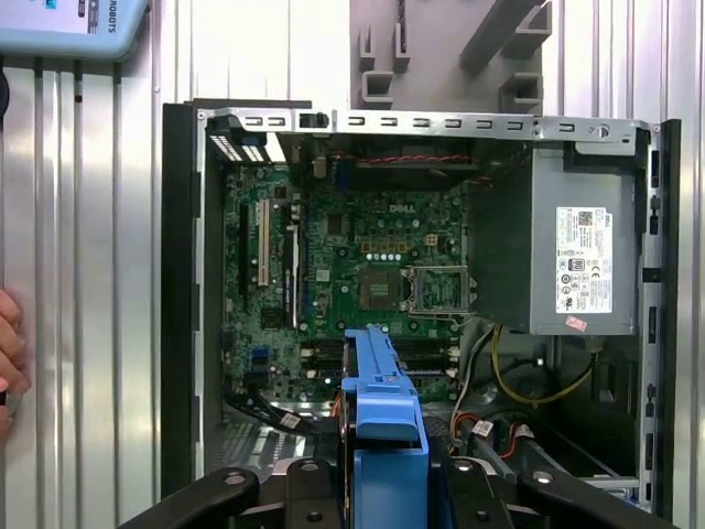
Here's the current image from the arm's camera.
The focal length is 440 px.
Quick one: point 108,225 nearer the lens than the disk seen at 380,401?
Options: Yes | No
No

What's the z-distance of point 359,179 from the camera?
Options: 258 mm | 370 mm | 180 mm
370 mm

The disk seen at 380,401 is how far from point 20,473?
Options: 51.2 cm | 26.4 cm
51.2 cm

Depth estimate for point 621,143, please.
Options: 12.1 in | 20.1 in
12.1 in

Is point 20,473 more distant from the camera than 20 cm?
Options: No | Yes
Yes

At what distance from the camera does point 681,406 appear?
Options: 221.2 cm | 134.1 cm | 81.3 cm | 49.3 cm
49.3 cm

